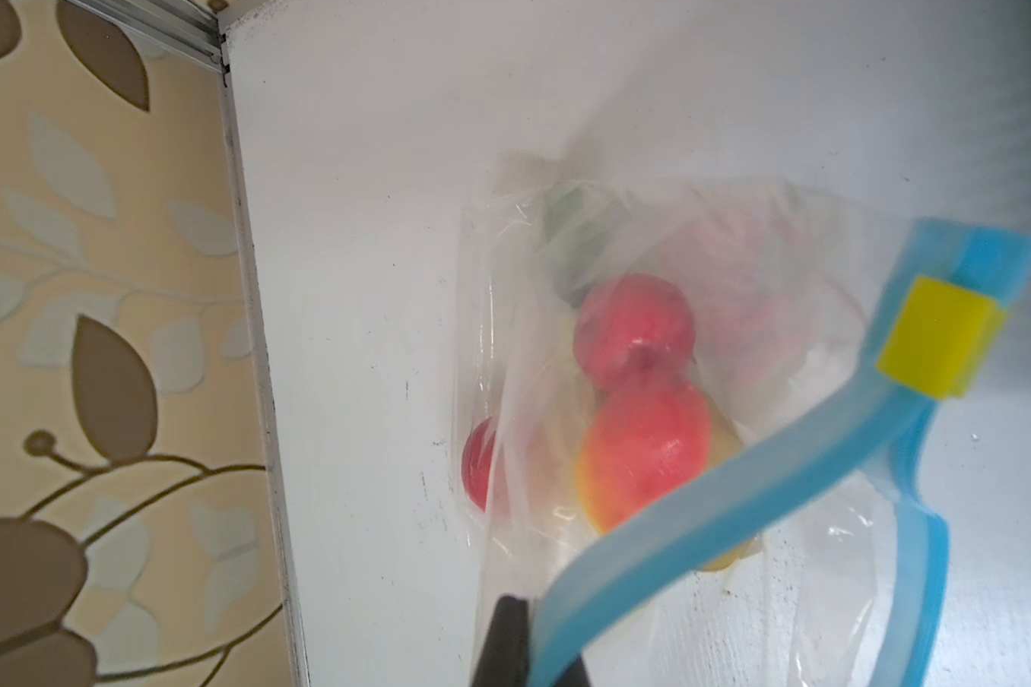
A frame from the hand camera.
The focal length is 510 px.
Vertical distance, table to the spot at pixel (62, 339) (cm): 11.3
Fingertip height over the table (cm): 22.9
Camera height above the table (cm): 31.4
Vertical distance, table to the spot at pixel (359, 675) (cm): 0.0
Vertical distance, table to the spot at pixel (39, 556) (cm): 13.8
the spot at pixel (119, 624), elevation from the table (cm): 9.6
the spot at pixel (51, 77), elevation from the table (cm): 10.4
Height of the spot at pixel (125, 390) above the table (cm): 7.6
